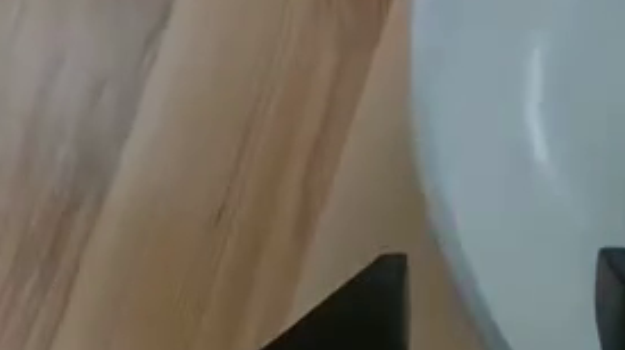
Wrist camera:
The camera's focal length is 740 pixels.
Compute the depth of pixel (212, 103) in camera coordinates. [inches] Around 6.5 in
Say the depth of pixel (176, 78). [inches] Around 6.5 in
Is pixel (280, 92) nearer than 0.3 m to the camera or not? Yes
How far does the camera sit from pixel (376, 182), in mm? Around 170 mm
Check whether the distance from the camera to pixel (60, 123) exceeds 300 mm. No
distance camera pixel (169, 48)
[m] Around 0.165 m
